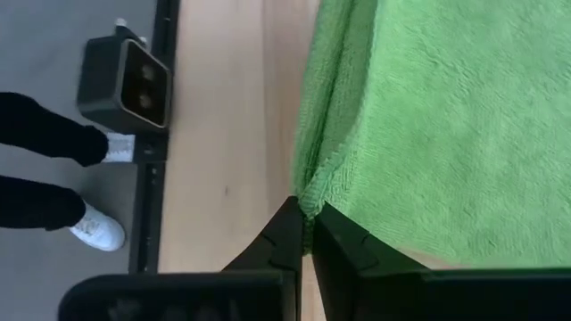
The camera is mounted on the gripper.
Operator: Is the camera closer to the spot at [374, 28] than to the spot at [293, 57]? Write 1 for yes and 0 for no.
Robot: 1
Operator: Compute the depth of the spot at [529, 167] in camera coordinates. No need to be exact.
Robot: 6 inches
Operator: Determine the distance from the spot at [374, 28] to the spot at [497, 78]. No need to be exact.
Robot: 3 inches
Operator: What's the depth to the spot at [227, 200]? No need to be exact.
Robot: 7 inches
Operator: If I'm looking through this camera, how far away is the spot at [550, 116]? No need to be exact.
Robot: 7 inches
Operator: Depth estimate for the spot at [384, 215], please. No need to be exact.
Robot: 6 inches
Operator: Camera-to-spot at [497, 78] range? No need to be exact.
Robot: 7 inches
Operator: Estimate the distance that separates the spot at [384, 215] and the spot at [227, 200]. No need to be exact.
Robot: 4 inches
